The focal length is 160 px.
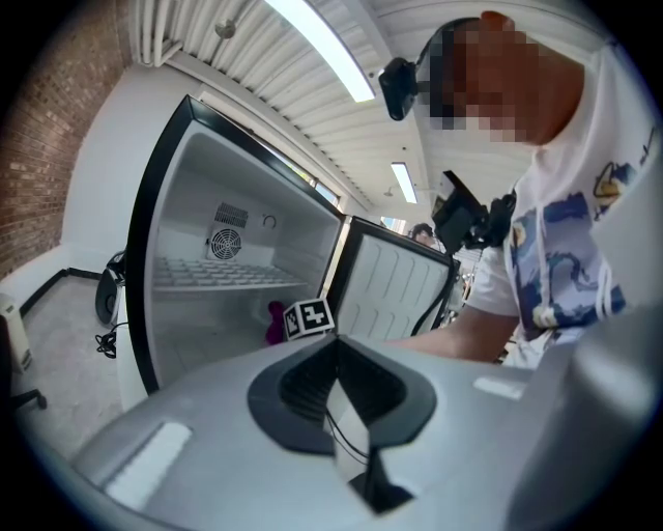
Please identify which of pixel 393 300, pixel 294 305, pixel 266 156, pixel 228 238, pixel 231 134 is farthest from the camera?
pixel 393 300

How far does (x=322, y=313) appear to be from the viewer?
0.297m

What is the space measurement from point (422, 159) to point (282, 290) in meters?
2.208

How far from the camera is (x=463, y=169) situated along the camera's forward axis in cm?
160.6

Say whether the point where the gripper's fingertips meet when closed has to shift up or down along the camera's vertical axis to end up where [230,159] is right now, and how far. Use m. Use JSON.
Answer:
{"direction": "up", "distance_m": 0.184}

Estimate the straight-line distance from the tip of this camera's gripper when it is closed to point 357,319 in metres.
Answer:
0.342

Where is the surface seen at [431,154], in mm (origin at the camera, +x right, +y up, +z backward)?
(1314, 1416, -1650)

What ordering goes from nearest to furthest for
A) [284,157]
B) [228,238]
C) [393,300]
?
[228,238], [393,300], [284,157]

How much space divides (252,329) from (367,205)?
4286mm

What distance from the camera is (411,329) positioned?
0.446 m

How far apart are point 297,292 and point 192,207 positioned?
0.344m

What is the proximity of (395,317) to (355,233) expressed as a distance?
28.0 cm

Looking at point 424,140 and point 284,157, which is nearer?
point 424,140

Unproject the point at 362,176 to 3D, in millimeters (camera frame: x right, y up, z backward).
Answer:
(599, 1740, -3027)

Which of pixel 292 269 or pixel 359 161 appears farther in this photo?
pixel 359 161

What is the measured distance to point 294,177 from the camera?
22.3 cm

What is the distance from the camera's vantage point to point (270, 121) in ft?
5.657

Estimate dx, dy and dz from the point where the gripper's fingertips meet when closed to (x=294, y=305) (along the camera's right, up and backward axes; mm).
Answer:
(-84, -37, -181)

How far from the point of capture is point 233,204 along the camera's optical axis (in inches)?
13.41

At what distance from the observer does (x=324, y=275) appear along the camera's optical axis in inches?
16.32

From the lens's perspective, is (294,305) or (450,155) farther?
(450,155)

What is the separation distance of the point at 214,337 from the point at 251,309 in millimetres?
160

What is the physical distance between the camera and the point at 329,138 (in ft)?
6.922

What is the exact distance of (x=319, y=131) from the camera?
6.542 feet

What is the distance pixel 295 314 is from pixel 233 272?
0.565 feet

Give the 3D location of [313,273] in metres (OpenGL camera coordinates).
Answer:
(-0.056, -0.039, -0.426)

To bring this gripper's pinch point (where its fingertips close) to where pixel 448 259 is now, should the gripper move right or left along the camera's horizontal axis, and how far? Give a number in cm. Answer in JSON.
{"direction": "right", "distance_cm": 35.8}
